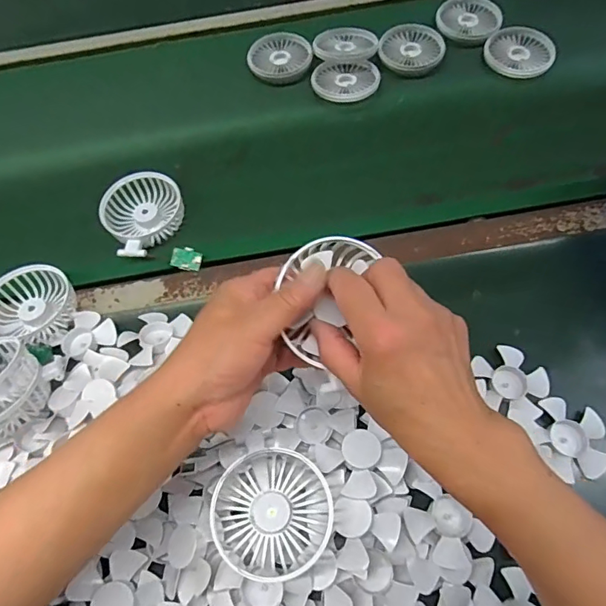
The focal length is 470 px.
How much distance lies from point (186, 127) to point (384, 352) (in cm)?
47.6

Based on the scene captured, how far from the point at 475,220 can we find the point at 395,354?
13.08 inches

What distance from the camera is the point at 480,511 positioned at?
25.5cm

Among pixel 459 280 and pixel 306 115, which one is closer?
pixel 459 280

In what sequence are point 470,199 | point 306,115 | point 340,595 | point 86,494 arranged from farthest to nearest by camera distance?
point 306,115 → point 470,199 → point 340,595 → point 86,494

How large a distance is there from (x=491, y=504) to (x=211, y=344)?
17.7cm

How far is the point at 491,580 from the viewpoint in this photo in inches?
14.81

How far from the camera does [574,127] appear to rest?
0.568 metres

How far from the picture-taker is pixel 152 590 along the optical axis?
0.371m

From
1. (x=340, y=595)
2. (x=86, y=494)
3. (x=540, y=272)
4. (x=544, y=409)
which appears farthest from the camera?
(x=540, y=272)

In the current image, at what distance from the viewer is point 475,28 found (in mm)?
652

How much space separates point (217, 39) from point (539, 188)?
0.482 meters

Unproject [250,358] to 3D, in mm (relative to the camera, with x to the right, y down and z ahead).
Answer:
(-31, 33, 282)

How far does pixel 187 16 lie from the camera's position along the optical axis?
69.5 cm

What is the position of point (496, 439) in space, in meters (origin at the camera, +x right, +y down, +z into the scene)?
(0.108, 0.076, 0.261)

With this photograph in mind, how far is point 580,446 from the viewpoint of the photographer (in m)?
0.412

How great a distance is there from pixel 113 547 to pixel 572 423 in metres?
0.402

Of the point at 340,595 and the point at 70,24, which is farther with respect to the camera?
the point at 70,24

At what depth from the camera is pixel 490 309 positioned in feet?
1.553

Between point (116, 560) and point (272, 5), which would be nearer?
point (116, 560)

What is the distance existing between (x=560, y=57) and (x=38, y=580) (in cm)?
76.6

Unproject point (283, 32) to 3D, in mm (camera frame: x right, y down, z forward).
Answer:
(-28, -382, 663)

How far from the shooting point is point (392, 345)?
0.825 feet
